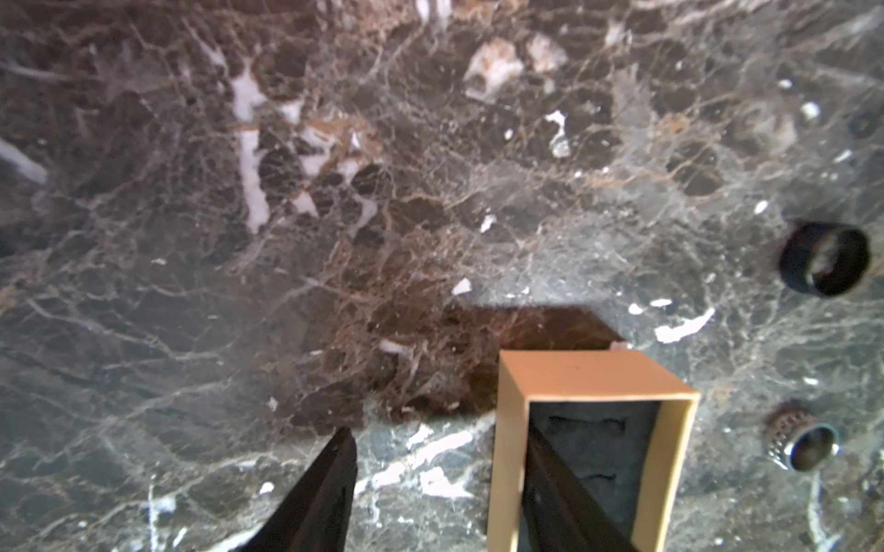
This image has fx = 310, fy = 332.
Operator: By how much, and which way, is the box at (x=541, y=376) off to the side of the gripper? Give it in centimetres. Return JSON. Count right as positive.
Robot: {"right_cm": 3}
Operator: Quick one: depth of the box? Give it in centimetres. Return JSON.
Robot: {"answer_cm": 9}
